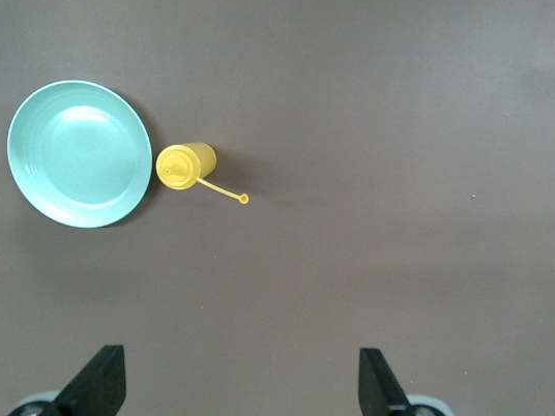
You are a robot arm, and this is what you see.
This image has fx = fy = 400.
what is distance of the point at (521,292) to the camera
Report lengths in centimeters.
59.3
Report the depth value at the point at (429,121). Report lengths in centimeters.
54.6
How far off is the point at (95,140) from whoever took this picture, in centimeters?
55.1
